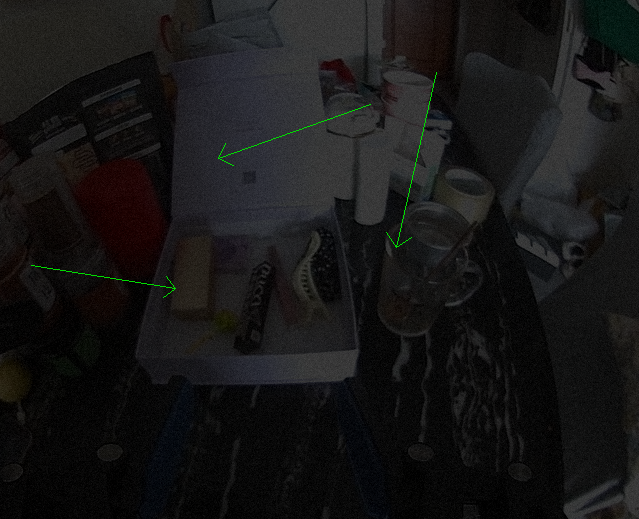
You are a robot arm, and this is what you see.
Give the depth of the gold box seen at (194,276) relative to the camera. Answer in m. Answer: Approximately 0.394 metres.
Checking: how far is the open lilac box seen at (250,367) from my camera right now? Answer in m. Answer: The open lilac box seen at (250,367) sits about 0.325 metres away.
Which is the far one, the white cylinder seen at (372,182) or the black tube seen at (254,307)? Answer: It's the white cylinder.
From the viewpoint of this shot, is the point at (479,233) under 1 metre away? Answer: yes
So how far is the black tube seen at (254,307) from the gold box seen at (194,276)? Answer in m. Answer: About 0.082 metres apart.
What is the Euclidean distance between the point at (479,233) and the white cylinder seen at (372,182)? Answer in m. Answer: approx 0.204 metres
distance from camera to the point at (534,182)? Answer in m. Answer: Its depth is about 1.706 metres.
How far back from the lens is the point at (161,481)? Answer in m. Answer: Looks like 0.072 metres.
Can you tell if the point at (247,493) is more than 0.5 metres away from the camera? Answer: no
